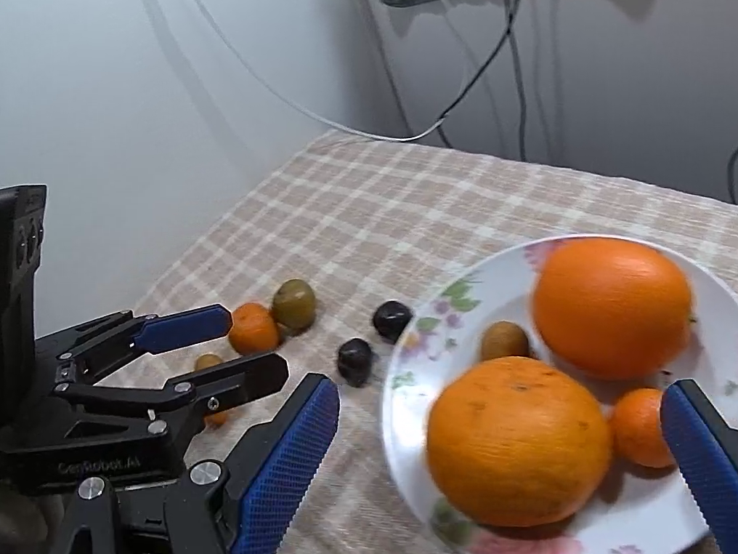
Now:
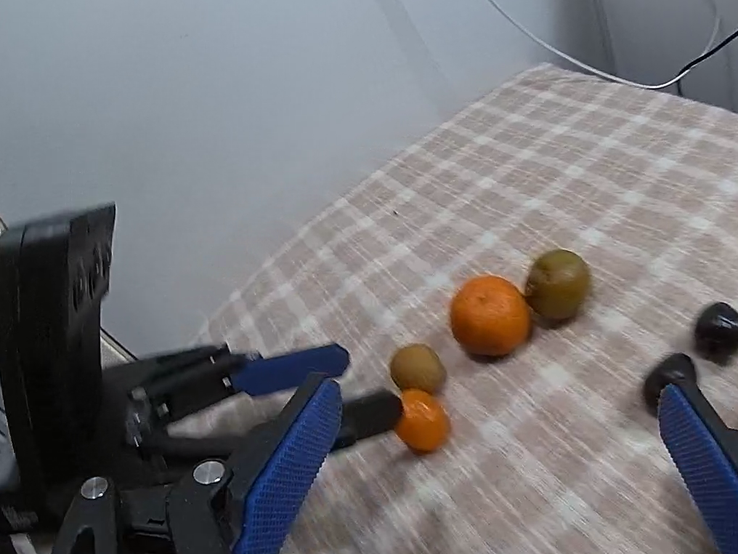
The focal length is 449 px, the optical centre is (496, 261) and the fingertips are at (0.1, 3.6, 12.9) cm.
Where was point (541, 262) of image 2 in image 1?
[281, 289]
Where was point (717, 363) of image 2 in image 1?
[391, 343]
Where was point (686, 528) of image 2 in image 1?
[363, 458]
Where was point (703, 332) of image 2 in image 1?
[375, 323]
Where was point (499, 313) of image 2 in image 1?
[251, 326]
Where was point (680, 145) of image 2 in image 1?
[407, 187]
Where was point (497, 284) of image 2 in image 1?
[254, 307]
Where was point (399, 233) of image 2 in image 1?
[212, 283]
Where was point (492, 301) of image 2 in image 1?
[248, 318]
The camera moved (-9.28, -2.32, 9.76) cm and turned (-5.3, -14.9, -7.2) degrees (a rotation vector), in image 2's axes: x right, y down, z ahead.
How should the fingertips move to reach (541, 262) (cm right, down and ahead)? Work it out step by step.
Match in image 1: (281, 289)
Lens distortion: too large to triangulate
Depth ≈ 21.7 cm
Right of the camera = (x - centre x) * depth / focal length = (541 - 496) * 21.7 / 449 = 2.2 cm
Down from the camera = (y - centre y) * depth / focal length = (262 - 261) * 21.7 / 449 = 0.0 cm
From the fingertips = (right, down, depth) - fingertips = (2.2, 0.0, 21.7) - (0.1, 3.6, 12.9) = (2.1, -3.6, 8.8) cm
Between the fingers? no
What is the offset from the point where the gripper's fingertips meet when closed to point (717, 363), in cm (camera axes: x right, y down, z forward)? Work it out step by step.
Match in image 1: (391, 343)
Lens distortion: too large to triangulate
Depth ≈ 17.8 cm
Right of the camera ≈ 9.8 cm
Down from the camera ≈ 4.5 cm
From the fingertips = (right, down, depth) - fingertips = (9.8, 4.5, 17.8) - (0.1, 3.6, 12.9) = (9.7, 0.9, 4.9) cm
Between the fingers? no
